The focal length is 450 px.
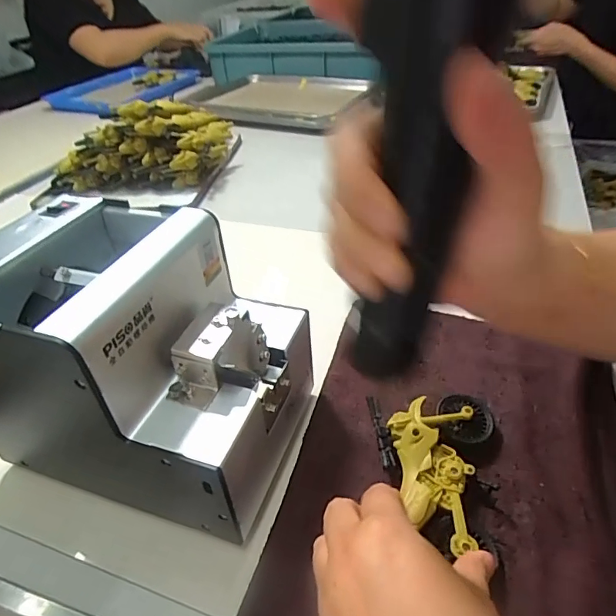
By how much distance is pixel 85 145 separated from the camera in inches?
25.37

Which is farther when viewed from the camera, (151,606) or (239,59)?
(239,59)

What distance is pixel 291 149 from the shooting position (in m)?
0.889

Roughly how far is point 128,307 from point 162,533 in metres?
0.137

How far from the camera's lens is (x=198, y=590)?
0.244 metres

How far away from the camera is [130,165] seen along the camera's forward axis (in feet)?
2.150

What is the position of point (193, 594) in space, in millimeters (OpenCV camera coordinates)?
(-61, 153, 243)

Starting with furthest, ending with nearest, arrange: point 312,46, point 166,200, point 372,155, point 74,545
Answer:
point 312,46 → point 166,200 → point 74,545 → point 372,155

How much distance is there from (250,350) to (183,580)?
0.427ft

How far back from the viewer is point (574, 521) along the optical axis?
0.250 meters

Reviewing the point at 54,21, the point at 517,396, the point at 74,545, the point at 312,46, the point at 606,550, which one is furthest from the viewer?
the point at 54,21

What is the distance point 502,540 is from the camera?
249 mm

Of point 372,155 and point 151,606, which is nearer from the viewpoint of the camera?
point 372,155

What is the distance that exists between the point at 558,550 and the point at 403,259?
20.0 cm

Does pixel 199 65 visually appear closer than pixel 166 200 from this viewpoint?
No

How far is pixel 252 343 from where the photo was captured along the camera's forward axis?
262 mm

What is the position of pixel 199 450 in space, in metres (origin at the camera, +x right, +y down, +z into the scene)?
(-0.052, 0.069, 0.219)

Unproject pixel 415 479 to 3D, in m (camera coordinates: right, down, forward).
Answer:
(0.062, 0.100, 0.264)

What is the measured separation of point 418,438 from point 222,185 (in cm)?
52.3

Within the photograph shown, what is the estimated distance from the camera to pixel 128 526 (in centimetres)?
27.1

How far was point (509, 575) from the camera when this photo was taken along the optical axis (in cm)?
23.5

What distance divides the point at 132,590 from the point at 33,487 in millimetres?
104

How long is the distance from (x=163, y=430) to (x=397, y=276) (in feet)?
0.491
